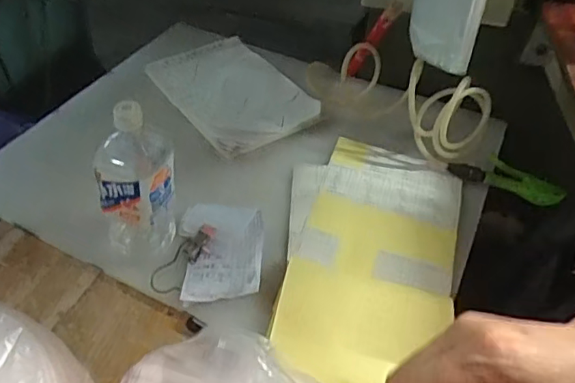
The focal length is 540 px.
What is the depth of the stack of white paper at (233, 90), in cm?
95.7
